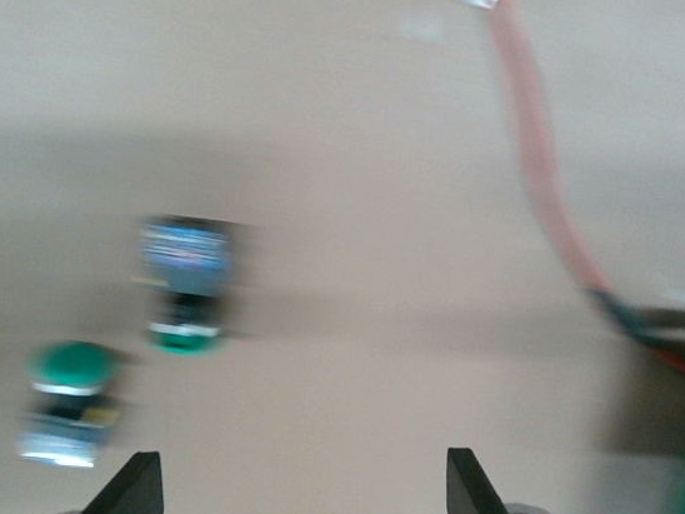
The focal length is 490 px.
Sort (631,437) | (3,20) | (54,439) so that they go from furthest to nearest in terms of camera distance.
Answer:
(631,437), (54,439), (3,20)

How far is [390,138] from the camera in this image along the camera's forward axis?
280mm

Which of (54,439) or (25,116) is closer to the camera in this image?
(25,116)

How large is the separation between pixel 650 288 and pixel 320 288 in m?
0.21

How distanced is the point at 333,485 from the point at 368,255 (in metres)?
0.18

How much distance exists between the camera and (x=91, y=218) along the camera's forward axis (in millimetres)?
290

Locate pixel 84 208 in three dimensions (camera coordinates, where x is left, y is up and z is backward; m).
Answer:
(0.154, 0.029, -0.288)

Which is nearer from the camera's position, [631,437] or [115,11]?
[115,11]

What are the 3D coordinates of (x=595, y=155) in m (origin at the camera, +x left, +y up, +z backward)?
(-0.148, 0.059, -0.286)

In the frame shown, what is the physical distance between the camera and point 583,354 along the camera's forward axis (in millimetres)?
324

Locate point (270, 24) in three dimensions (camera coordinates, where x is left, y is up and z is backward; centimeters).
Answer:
(3.8, 12.3, -26.1)

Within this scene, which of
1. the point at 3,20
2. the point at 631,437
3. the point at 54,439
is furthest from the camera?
the point at 631,437

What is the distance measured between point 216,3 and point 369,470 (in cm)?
31.6

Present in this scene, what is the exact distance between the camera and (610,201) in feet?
0.97

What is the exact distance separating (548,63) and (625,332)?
17.9 cm

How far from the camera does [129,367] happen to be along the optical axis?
32.1 centimetres

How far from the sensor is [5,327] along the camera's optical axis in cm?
30.9

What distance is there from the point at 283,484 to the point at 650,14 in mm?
374

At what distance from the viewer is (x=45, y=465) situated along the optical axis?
0.34 meters

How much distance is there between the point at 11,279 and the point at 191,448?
16.4 centimetres

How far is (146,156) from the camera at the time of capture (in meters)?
0.28

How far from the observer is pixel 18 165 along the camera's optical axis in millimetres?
279

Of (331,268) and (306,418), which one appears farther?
(306,418)
